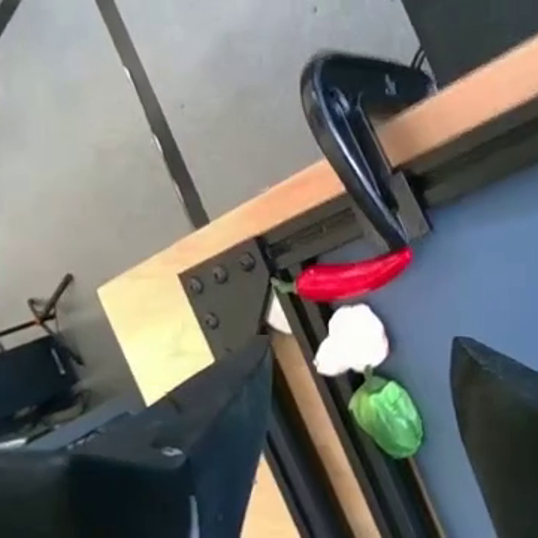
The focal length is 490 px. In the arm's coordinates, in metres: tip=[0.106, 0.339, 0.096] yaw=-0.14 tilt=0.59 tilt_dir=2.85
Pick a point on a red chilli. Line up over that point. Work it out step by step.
Red chilli: at (354, 275)
Spot straight below the gripper: (485, 269)
Gap right in the image ≈ -0.046 m
Gap up in the image ≈ -0.004 m
Image right, in the arm's axes = (cos(yaw), sin(yaw)) = (cos(-0.14), sin(-0.14)) = (0.990, -0.140)
Image up, in the arm's axes = (-sin(yaw), cos(yaw)) = (0.140, 0.990)
Move = gap right × image right + gap up × image up = -0.046 × (0.990, -0.140) + (-0.004) × (0.140, 0.990) = (-0.046, 0.002) m
Target = tip + move = (0.106, 0.339) + (-0.046, 0.002) = (0.060, 0.341) m
Distance to move = √((-0.046)² + 0.002²) = 0.046 m
Lined up to begin with (within 0.02 m)? 0.046 ≥ 0.02, so no
